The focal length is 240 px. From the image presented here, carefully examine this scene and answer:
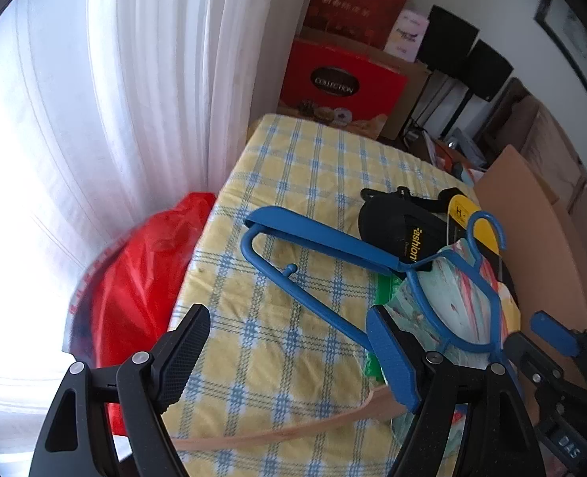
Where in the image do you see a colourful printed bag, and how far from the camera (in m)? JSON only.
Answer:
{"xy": [465, 305], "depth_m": 0.163}

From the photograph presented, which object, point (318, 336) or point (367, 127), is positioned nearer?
point (318, 336)

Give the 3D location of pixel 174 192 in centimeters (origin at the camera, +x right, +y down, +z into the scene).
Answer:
(-18.8, -7.5, 35.5)

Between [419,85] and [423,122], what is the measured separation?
49.1cm

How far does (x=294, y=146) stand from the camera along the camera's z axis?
270mm

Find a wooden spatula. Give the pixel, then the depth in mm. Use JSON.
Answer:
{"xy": [291, 431], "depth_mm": 112}

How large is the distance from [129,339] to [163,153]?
249 mm

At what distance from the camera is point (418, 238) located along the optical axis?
0.629 feet

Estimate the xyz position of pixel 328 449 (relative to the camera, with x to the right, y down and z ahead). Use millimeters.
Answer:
(24, 138, 117)

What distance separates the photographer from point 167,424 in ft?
0.35

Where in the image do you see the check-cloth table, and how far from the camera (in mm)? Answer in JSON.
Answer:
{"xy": [310, 158], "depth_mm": 262}

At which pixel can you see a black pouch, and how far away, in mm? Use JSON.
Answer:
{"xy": [393, 226], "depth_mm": 187}

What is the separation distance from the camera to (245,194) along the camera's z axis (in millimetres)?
217

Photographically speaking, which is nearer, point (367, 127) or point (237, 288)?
point (237, 288)

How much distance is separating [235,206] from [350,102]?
477mm

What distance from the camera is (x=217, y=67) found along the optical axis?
0.711 ft

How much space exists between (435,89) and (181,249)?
110.6 cm

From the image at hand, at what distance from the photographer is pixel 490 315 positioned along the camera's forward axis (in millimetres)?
165

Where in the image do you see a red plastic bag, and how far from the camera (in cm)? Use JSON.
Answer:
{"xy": [139, 273], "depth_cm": 25.7}

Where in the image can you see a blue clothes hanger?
[322, 234]

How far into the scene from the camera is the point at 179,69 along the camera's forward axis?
19.7 centimetres

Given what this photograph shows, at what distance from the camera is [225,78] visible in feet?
0.76

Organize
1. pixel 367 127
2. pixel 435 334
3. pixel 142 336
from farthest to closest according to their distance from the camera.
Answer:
pixel 367 127 → pixel 142 336 → pixel 435 334
